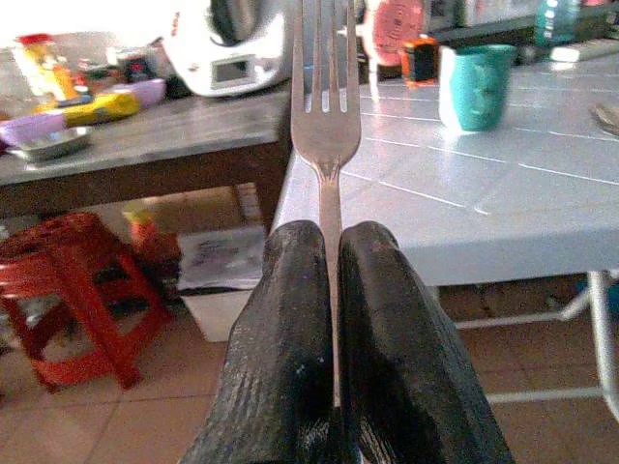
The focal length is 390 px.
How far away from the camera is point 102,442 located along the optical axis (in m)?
0.976

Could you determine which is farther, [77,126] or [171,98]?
[171,98]

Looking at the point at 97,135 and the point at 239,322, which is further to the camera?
the point at 97,135

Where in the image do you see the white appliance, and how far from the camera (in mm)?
(226, 44), 976 mm

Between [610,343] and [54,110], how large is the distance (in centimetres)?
127.5

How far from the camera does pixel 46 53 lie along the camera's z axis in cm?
117.1

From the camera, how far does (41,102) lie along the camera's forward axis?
47.43 inches

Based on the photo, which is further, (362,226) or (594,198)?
(594,198)

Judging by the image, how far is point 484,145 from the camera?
438 mm

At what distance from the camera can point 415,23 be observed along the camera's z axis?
817mm

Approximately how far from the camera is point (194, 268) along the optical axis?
44.84 inches

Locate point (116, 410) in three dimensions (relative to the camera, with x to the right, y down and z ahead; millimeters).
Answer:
(-523, 501, 1052)

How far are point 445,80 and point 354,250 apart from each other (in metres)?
0.435

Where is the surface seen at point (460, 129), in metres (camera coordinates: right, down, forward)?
(0.180, -0.115, 0.465)

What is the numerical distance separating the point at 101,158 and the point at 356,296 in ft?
2.458

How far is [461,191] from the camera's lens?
350 millimetres

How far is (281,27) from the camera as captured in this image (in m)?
0.955

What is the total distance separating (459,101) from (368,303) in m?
0.439
